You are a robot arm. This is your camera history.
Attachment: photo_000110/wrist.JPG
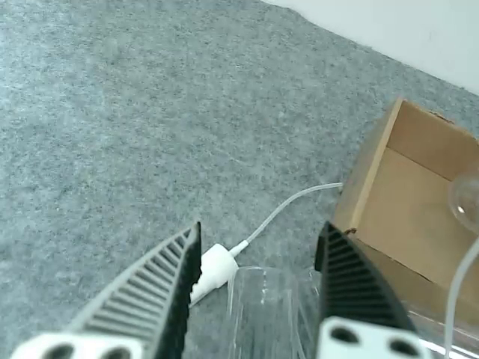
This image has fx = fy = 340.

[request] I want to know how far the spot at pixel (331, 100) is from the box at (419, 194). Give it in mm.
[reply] 108
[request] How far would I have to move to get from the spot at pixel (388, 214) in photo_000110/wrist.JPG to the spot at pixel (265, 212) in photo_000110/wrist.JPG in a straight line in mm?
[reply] 99
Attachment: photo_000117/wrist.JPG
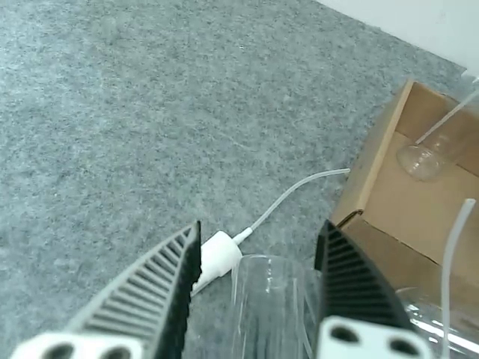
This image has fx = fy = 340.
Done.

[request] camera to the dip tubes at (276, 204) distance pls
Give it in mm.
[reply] 228
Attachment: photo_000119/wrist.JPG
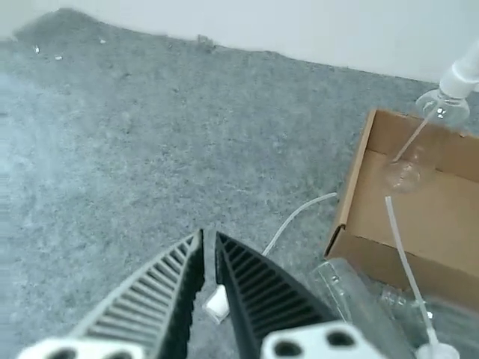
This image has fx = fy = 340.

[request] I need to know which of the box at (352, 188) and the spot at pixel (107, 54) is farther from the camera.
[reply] spot at pixel (107, 54)
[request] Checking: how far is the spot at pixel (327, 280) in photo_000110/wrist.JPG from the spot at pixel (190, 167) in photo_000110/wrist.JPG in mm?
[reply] 167
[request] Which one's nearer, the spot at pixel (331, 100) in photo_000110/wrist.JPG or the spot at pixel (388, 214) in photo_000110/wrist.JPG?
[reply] spot at pixel (388, 214) in photo_000110/wrist.JPG
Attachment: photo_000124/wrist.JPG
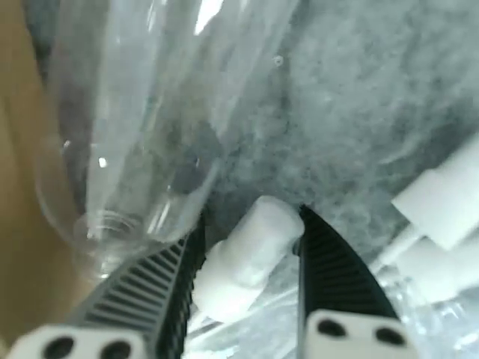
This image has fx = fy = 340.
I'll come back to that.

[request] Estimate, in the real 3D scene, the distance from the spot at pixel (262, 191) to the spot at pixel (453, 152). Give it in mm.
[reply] 68
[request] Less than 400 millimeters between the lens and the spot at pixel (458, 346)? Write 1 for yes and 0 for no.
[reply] 1
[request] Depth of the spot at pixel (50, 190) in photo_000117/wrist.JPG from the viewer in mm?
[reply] 211
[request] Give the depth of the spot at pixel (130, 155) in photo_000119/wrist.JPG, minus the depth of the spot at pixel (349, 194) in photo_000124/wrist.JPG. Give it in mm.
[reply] 196
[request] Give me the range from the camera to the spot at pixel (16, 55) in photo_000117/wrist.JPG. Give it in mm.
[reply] 255
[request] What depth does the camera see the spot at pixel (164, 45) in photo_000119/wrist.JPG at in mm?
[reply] 414
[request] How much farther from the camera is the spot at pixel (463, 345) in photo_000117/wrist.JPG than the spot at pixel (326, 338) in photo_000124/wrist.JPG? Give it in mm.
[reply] 111
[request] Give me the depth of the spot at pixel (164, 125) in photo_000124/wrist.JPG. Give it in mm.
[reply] 126
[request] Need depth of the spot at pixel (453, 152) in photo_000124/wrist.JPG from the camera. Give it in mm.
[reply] 118
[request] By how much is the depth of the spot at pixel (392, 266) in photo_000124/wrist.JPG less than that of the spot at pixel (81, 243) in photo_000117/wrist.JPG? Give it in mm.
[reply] 55
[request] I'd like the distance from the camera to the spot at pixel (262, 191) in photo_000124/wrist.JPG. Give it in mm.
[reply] 119
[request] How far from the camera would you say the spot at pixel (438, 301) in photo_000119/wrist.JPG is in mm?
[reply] 244
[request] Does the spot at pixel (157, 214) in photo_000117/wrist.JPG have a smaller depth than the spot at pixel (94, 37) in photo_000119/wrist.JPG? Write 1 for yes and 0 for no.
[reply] 1
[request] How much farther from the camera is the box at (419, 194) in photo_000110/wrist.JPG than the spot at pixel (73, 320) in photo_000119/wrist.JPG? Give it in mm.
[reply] 38
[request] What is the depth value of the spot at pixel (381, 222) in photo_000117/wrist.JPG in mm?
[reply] 237
